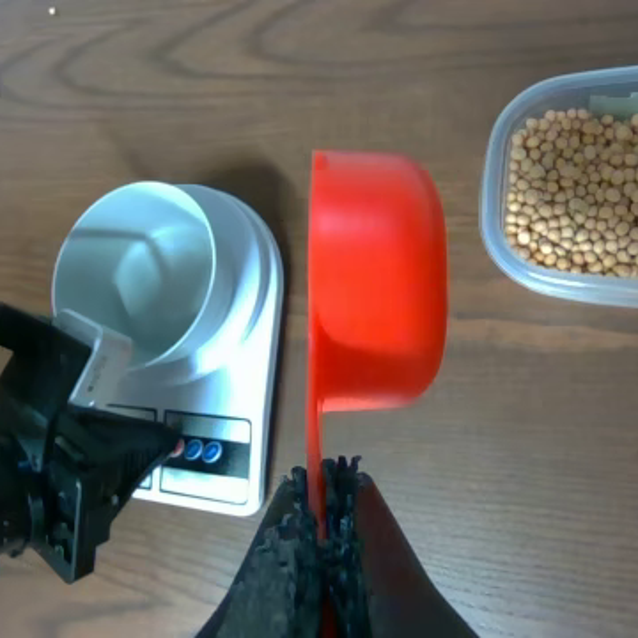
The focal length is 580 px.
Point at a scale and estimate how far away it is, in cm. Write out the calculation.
Position in the image: (195, 387)
Edge pixels: (149, 498), (178, 187)
Size in pixels = sqrt((178 - 149)**2 + (498 - 187)**2) = 312 px
Physical size ~ 21.0 cm
Distance = focal length * physical size / size in pixels = 580 * 21.0 / 312 = 39.0 cm
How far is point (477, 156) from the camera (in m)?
0.378
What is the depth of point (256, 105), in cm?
44.8
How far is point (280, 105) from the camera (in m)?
0.439
